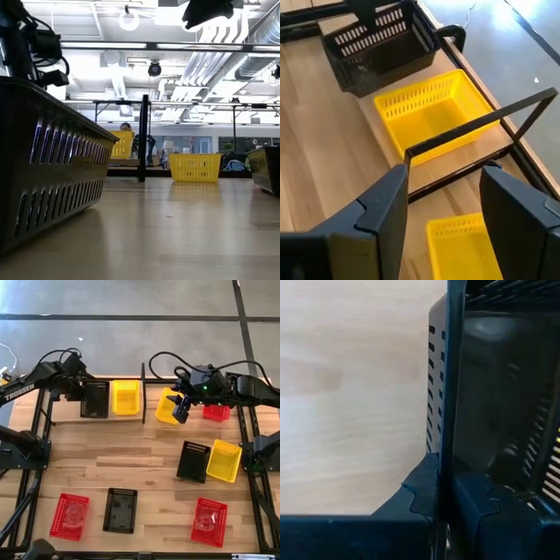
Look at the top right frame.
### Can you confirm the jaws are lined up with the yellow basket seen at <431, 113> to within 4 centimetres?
No.

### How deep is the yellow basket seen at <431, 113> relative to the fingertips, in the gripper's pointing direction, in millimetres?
Approx. 358 millimetres.

